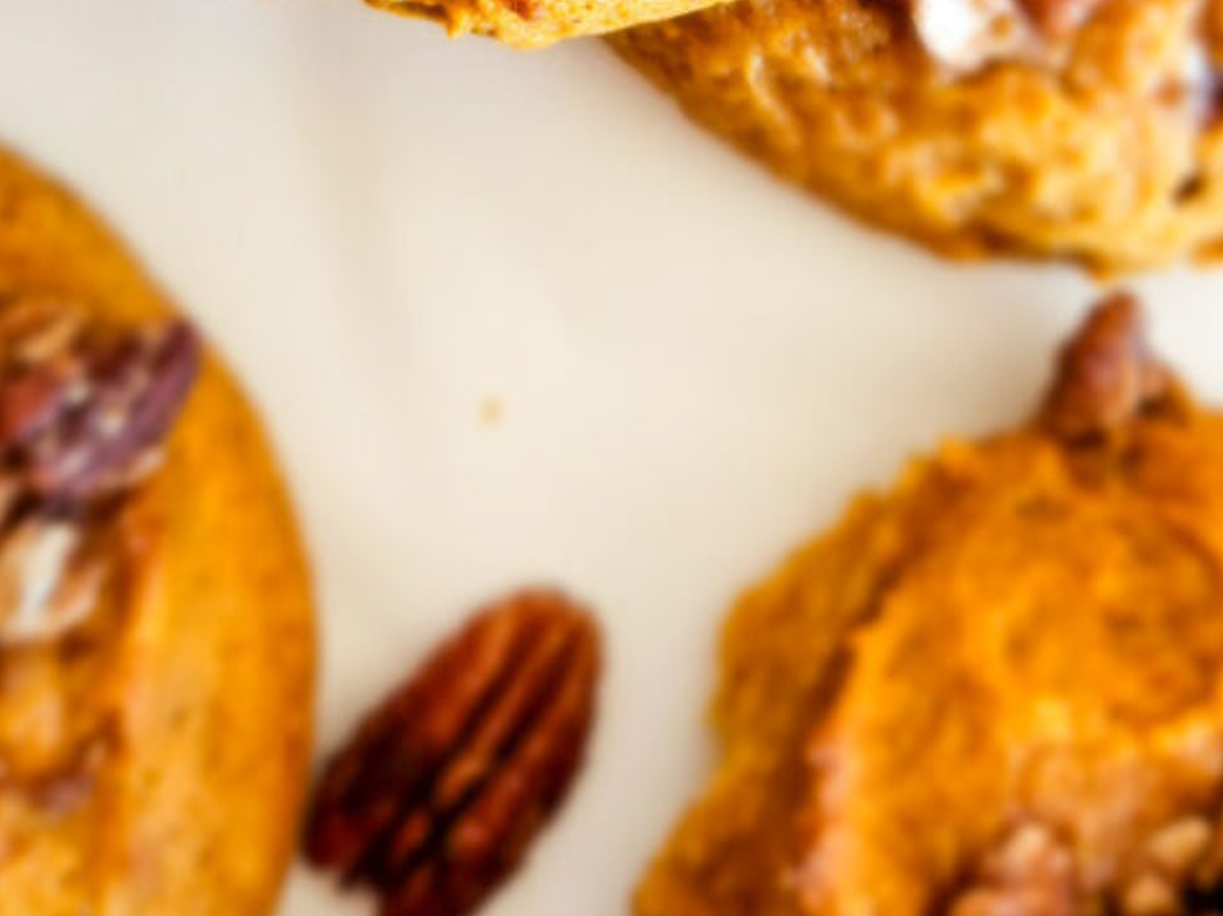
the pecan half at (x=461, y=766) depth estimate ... 24.4 cm
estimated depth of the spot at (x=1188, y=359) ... 25.3 cm
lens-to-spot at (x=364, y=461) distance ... 25.0 cm
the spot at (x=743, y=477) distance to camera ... 25.0 cm
